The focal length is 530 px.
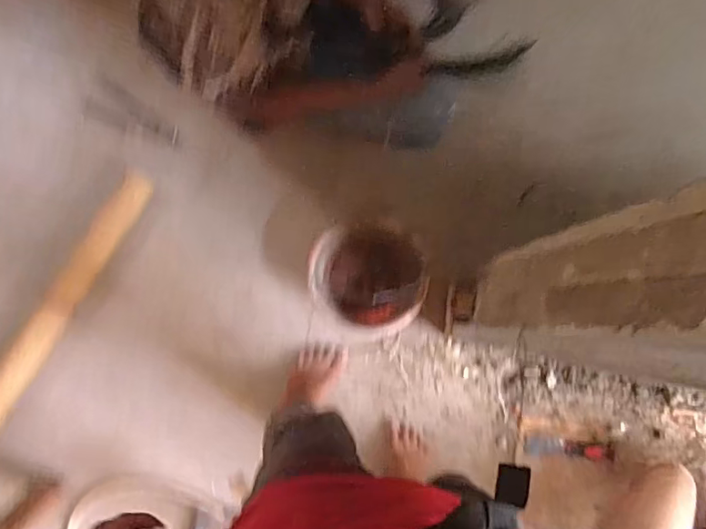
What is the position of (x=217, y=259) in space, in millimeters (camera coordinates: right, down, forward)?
(-307, -12, 1219)

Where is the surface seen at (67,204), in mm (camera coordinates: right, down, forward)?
(-674, -141, 1282)

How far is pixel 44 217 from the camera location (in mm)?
1277

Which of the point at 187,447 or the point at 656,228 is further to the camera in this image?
the point at 187,447

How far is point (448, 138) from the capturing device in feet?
4.128

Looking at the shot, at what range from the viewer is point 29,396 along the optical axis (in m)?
1.159

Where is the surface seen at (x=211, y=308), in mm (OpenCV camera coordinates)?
(-320, 100, 1212)

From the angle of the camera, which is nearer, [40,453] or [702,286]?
[702,286]

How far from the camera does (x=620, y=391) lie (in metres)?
1.208

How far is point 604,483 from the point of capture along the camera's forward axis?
1.157m

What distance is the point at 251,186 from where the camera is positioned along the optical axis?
1.206m

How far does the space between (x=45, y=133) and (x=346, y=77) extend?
2.354 feet

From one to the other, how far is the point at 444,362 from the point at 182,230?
67.0 centimetres

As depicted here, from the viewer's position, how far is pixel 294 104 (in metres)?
1.163

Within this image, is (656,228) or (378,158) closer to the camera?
(656,228)

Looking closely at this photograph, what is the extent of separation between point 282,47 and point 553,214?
743 millimetres

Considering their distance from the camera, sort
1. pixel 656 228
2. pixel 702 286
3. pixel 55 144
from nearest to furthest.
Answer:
pixel 702 286 < pixel 656 228 < pixel 55 144

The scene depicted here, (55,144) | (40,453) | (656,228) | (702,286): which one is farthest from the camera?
(55,144)

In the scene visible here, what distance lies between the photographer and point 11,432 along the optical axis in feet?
3.744

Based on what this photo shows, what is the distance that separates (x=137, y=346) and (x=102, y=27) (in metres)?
0.718

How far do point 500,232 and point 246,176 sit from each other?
62.3cm

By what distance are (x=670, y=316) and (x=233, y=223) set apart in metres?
0.949

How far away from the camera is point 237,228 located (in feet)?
3.991
